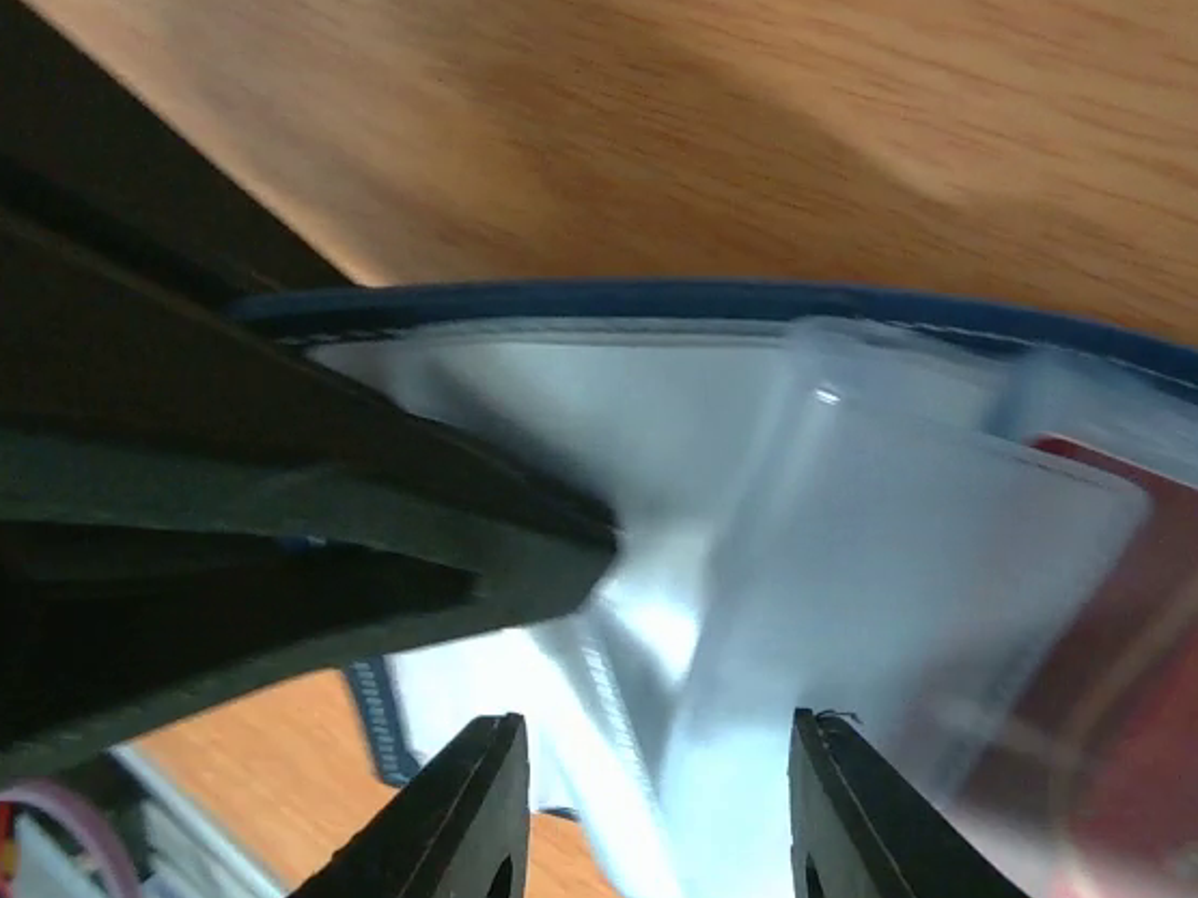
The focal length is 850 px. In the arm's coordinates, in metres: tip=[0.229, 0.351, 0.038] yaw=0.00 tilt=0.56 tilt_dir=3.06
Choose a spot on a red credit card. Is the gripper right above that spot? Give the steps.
Red credit card: pixel (1168, 754)
Going straight down, the gripper lands at: (697, 714)
Offset right in the image ≈ 0.047 m
Offset up in the image ≈ 0.010 m, after correcting for the viewing angle (in raw pixels, the point is below the landing spot)
Image right, in the arm's axes = (cos(yaw), sin(yaw)) = (cos(0.00), sin(0.00)) = (1.000, 0.000)
Image up, in the arm's axes = (-sin(yaw), cos(yaw)) = (0.000, 1.000)
Move = offset right * image right + offset up * image up = 0.047 * (1.000, 0.000) + 0.010 * (0.000, 1.000) = (0.047, 0.010) m
New position = tip + move = (0.229, 0.351) + (0.047, 0.010) = (0.276, 0.361) m
Length of the move = sqrt(0.047^2 + 0.010^2) = 0.048 m
Lined up (within 0.02 m)? 0.048 >= 0.02, so no
